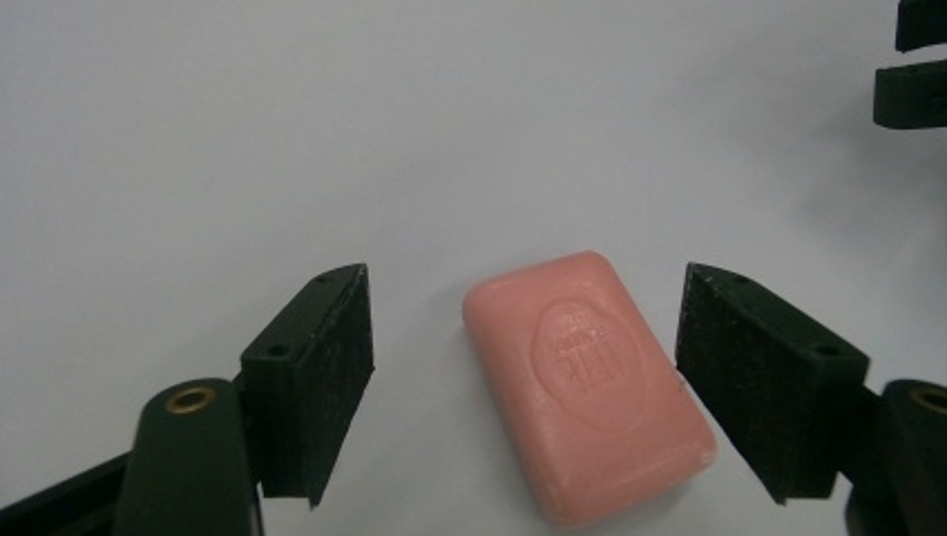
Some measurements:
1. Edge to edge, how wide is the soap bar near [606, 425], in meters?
0.051
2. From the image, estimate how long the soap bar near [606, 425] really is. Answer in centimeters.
7.5
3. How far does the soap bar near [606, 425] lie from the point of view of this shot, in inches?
5.3
